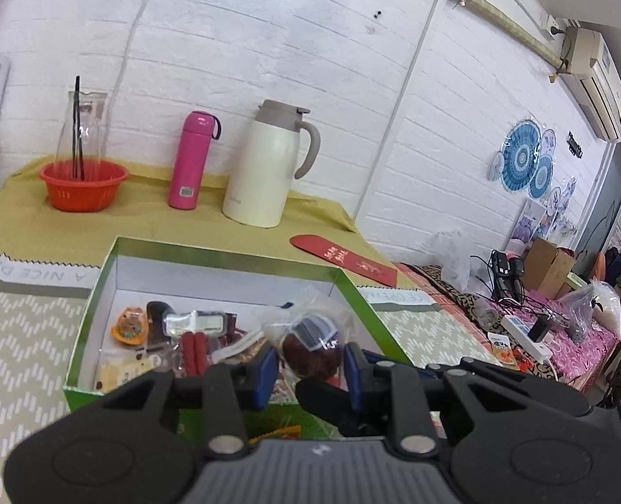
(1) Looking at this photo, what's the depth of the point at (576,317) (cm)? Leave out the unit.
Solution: 96.6
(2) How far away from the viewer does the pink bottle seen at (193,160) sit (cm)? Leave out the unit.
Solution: 60.5
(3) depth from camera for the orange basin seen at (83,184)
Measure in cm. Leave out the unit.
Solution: 43.1
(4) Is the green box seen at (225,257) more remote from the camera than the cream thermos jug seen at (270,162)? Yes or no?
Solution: No
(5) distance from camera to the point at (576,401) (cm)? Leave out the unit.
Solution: 12.0
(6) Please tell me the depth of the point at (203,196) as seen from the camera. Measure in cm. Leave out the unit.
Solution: 70.2
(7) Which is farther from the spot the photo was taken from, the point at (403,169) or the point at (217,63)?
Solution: point at (403,169)
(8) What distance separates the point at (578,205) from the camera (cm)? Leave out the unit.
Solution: 150.9
